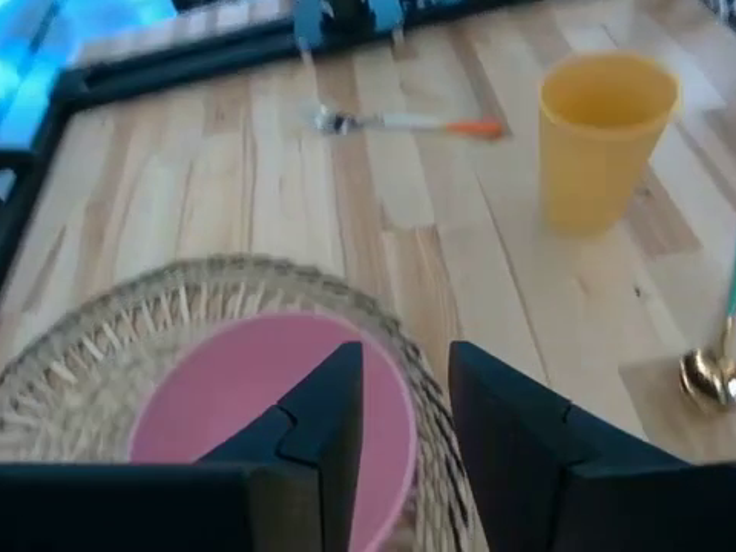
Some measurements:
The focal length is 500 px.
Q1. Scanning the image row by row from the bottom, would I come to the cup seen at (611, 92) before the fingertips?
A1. No.

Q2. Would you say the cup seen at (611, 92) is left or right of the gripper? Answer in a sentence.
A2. The lateral correction needed for the cup seen at (611, 92) is to the right.

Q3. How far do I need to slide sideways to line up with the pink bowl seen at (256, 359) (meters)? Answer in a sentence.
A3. Lining my fingers up with the pink bowl seen at (256, 359) takes a sideways move of 0.075 meters to the left.

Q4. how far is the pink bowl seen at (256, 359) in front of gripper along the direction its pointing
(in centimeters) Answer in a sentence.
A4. Measured along the approach axis, the fingertips are short of the pink bowl seen at (256, 359) by 16.5 centimeters.

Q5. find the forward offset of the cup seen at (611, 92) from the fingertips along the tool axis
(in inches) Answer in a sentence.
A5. In the gripper's forward direction, the gap from the tips to the cup seen at (611, 92) measures 9.7 inches.

